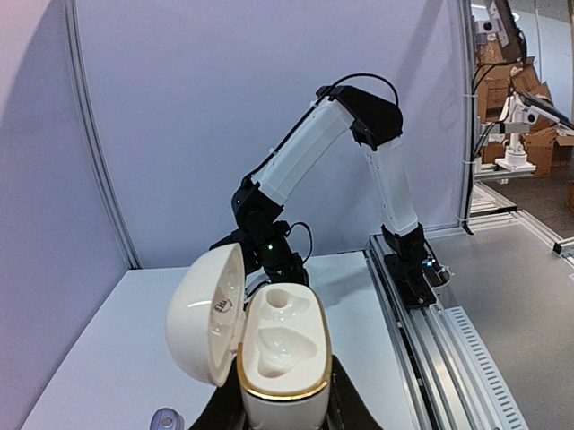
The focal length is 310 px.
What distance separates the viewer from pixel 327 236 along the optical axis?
0.84 meters

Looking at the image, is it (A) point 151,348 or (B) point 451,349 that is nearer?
(B) point 451,349

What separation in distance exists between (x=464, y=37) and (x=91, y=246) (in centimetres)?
112.4

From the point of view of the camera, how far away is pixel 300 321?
77 mm

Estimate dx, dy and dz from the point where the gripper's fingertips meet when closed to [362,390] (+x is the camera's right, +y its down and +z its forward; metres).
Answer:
(0.124, 0.233, 0.324)

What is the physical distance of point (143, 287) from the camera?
757 millimetres

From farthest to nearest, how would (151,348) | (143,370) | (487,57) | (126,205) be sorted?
(126,205), (487,57), (151,348), (143,370)

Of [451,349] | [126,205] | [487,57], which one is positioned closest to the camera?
[451,349]

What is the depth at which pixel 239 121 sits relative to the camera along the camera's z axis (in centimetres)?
72.1

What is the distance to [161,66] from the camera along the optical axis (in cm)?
66.5

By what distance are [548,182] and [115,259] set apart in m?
4.27

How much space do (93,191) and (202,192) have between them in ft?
1.06

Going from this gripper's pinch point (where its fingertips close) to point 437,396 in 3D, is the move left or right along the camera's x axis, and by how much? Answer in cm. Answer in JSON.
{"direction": "right", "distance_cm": 23.5}

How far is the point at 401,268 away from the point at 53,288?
78.1 cm

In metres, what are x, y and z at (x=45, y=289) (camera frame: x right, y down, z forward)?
(-0.526, 0.174, 0.512)

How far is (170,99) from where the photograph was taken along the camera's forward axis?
0.70 metres

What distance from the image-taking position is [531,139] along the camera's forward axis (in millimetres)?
2748

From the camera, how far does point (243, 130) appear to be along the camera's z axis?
0.73m

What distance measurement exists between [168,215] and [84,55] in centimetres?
52.9

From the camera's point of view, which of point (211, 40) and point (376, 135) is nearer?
point (376, 135)

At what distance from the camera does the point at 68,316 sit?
0.57 m

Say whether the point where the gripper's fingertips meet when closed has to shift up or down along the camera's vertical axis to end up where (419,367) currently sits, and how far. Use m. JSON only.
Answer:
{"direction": "down", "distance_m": 0.212}

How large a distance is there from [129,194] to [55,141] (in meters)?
0.28

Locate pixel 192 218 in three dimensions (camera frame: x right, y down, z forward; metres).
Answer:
(-0.259, 0.020, 0.831)

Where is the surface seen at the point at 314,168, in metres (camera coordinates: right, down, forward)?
(0.076, -0.107, 0.765)

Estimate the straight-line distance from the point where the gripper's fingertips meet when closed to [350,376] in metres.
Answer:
0.43

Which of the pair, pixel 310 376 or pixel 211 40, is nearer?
pixel 310 376
